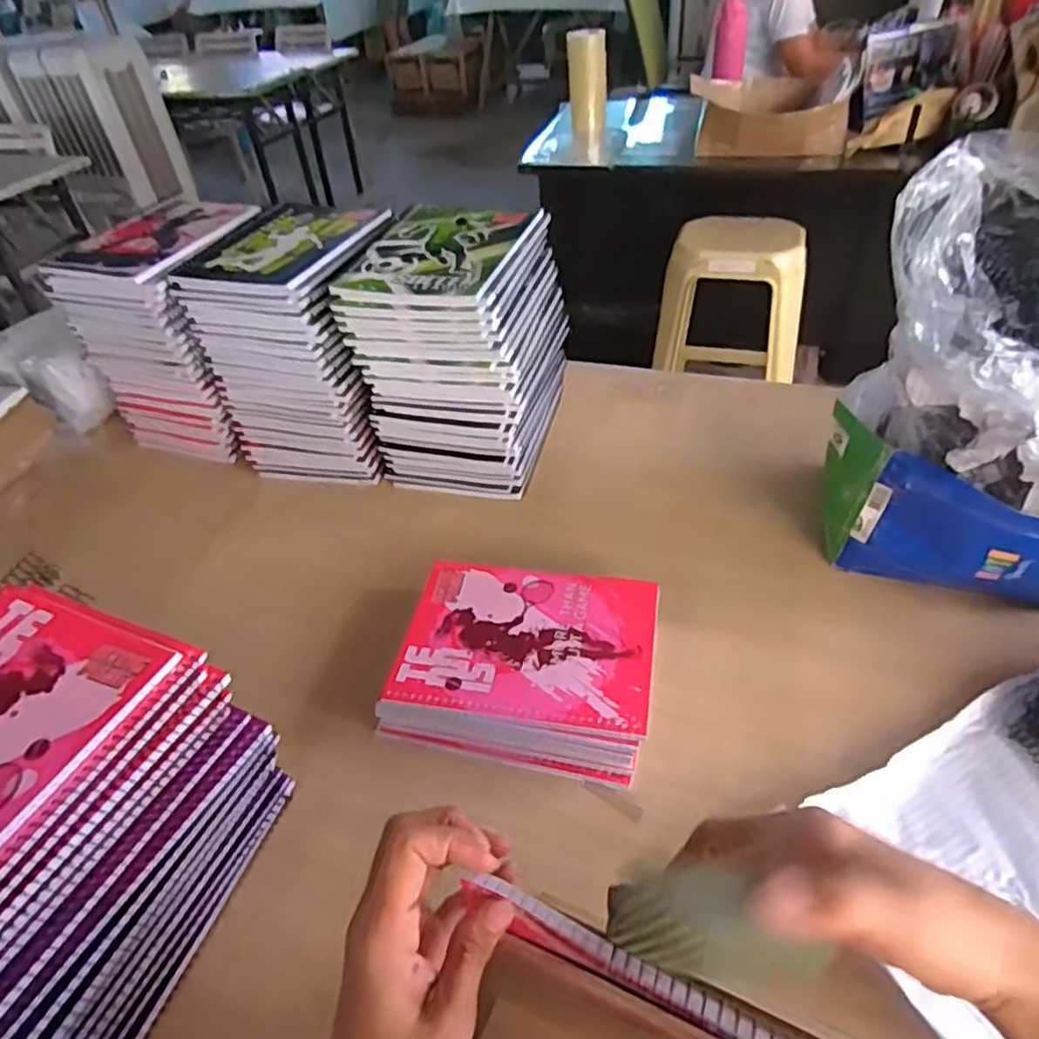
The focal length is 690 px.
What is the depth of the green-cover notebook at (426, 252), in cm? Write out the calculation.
Endpoints: (331, 296), (548, 218)
Real size: about 22.5 cm
Size in the image = sqrt((548 - 331)^2 + (296 - 218)^2) = 231 px
Distance from the camera = focal length * real size / size in the image = 690 * 22.5 / 231 = 67.2 cm
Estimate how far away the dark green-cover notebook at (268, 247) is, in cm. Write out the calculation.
Endpoints: (172, 281), (392, 213)
Real size: about 24.3 cm
Size in the image = sqrt((392 - 172)^2 + (281 - 213)^2) = 230 px
Distance from the camera = focal length * real size / size in the image = 690 * 24.3 / 230 = 72.9 cm
